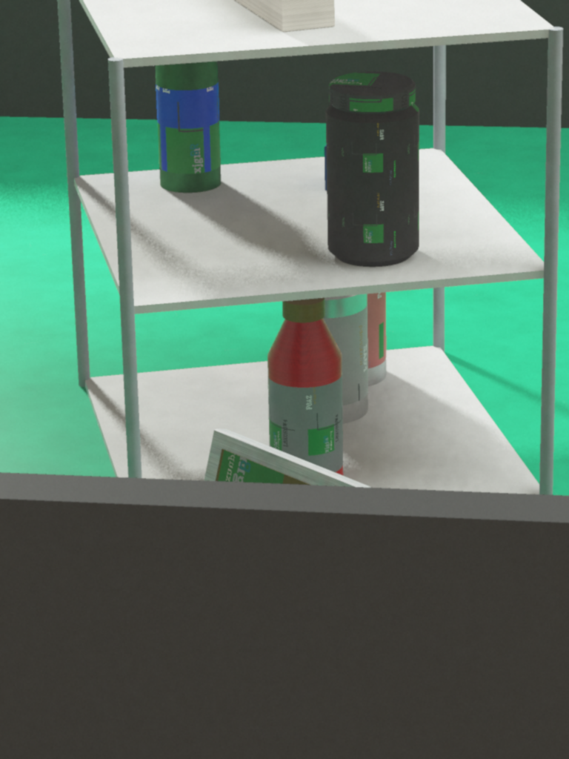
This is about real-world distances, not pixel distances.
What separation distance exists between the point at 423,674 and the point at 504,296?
1.389 metres

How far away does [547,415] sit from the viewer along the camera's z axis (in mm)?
1731

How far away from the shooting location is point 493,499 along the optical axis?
775 mm

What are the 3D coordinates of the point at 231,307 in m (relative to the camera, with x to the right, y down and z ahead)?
(-0.046, -0.062, 2.143)

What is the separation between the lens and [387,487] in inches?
69.84

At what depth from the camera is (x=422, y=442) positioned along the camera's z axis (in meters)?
1.848

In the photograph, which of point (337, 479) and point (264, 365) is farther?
point (264, 365)

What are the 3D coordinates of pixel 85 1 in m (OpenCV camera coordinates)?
(-0.139, -0.264, 1.734)

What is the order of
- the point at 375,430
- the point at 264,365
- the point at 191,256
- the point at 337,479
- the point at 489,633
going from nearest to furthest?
1. the point at 489,633
2. the point at 337,479
3. the point at 191,256
4. the point at 375,430
5. the point at 264,365

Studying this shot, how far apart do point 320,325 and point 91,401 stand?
28.0 centimetres

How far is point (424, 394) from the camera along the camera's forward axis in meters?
1.935

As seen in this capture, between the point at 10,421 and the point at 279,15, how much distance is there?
17.39 inches

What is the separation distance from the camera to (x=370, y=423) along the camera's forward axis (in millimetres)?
1883

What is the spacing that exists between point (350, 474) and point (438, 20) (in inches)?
13.45

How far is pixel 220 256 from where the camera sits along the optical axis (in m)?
1.737

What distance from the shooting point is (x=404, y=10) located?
5.540ft
